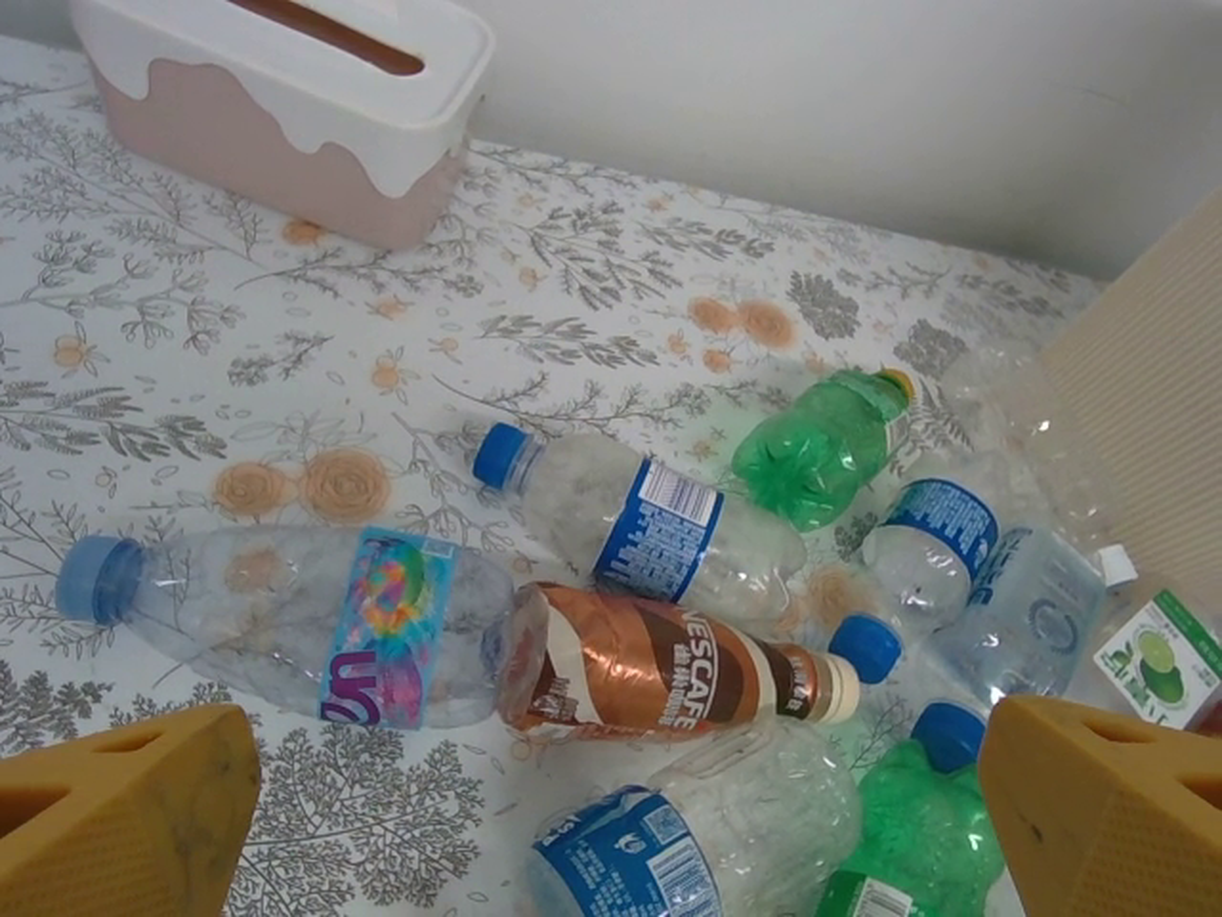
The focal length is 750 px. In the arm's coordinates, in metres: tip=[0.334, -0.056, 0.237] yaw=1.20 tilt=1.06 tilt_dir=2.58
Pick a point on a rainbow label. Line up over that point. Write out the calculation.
Rainbow label: at (390, 627)
Spot straight below the gripper: (426, 882)
Error right in the image ≈ -0.027 m
Error up in the image ≈ 0.078 m
Image right, in the arm's axes = (cos(yaw), sin(yaw)) = (cos(1.20), sin(1.20)) = (0.362, 0.932)
Image up, in the arm's axes = (-sin(yaw), cos(yaw)) = (-0.932, 0.362)
Move = error right × image right + error up × image up = -0.027 × (0.362, 0.932) + 0.078 × (-0.932, 0.362) = (-0.082, 0.003) m
Target = tip + move = (0.334, -0.056) + (-0.082, 0.003) = (0.252, -0.053) m
Distance to move = √((-0.082)² + 0.003²) = 0.082 m
Lined up before the move (within 0.02 m)? 0.082 ≥ 0.02, so no
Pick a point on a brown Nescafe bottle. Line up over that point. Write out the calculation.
Brown Nescafe bottle: at (659, 669)
Spot straight below the gripper: (426, 882)
Error right in the image ≈ 0.074 m
Error up in the image ≈ 0.069 m
Image right, in the arm's axes = (cos(yaw), sin(yaw)) = (cos(1.20), sin(1.20)) = (0.362, 0.932)
Image up, in the arm's axes = (-sin(yaw), cos(yaw)) = (-0.932, 0.362)
Move = error right × image right + error up × image up = 0.074 × (0.362, 0.932) + 0.069 × (-0.932, 0.362) = (-0.038, 0.094) m
Target = tip + move = (0.334, -0.056) + (-0.038, 0.094) = (0.296, 0.038) m
Distance to move = √((-0.038)² + 0.094²) = 0.101 m
Lined up before the move (within 0.02 m)? 0.101 ≥ 0.02, so no
